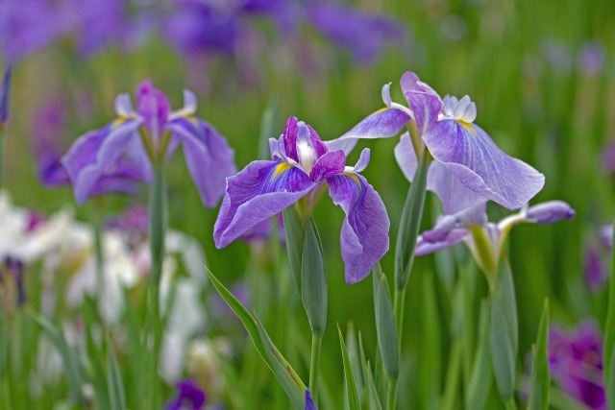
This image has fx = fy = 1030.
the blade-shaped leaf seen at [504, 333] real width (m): 0.02
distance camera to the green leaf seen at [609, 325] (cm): 84
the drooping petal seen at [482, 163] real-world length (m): 0.09
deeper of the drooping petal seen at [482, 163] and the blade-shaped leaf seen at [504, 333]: blade-shaped leaf
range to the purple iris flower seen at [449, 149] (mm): 733
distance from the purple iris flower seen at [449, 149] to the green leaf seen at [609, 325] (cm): 23
